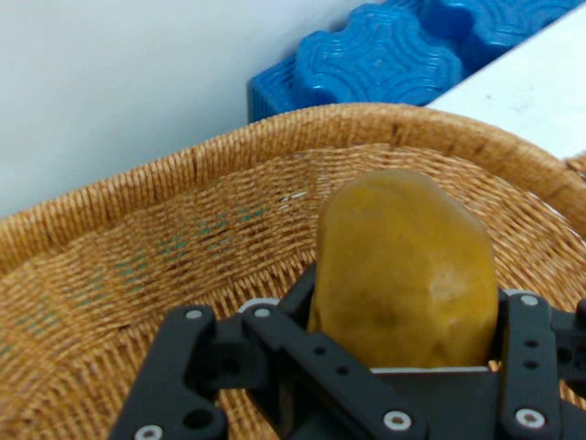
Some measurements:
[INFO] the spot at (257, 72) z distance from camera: 49.7 centimeters
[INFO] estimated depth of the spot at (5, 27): 34.0 centimeters
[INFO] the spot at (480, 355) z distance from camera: 14.1 centimeters
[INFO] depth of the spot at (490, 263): 15.1 centimeters
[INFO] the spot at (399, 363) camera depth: 13.6 centimeters
